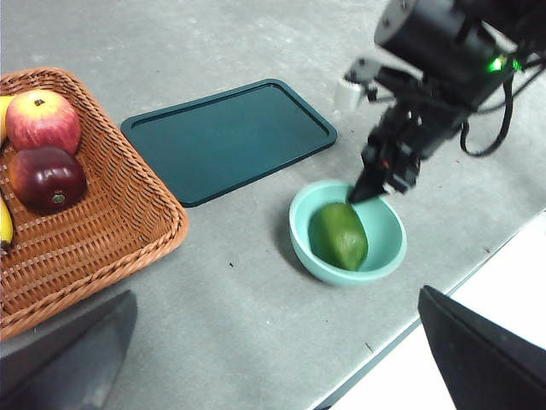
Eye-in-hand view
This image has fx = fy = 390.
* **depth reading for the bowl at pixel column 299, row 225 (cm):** 40.9
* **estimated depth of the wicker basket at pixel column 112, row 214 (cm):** 40.4
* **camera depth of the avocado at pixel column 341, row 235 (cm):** 39.8
